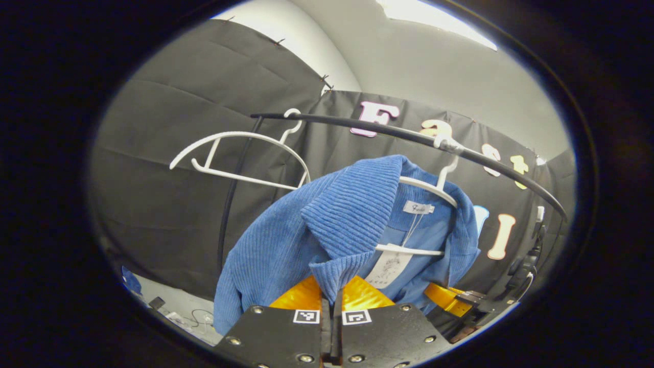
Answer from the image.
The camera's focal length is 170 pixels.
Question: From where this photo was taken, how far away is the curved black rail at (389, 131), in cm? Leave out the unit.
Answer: 23.3

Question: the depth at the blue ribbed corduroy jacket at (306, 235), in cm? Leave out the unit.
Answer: 13.5

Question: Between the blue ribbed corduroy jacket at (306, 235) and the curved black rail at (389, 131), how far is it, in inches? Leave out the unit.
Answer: 8.4

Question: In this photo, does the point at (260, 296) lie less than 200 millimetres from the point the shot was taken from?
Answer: yes

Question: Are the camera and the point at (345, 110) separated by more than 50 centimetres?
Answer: yes

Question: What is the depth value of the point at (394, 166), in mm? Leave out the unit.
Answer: 134

